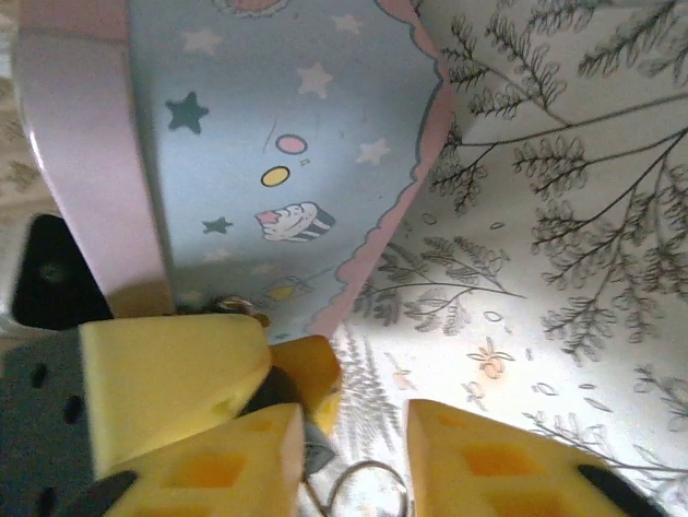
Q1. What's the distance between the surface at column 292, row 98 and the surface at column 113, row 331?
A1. The distance of the surface at column 292, row 98 from the surface at column 113, row 331 is about 6.4 cm.

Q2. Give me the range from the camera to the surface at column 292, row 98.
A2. The distance from the camera to the surface at column 292, row 98 comes out to 7.4 cm.

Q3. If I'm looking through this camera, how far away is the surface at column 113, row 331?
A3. The surface at column 113, row 331 has a depth from the camera of 9.3 cm.

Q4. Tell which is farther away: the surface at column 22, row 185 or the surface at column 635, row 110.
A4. Seen from the camera, of the surface at column 22, row 185 and the surface at column 635, row 110 the further one is the surface at column 22, row 185.

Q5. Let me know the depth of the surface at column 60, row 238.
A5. The surface at column 60, row 238 is at a depth of 15.5 cm.

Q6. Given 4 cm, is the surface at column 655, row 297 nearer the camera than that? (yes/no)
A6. no

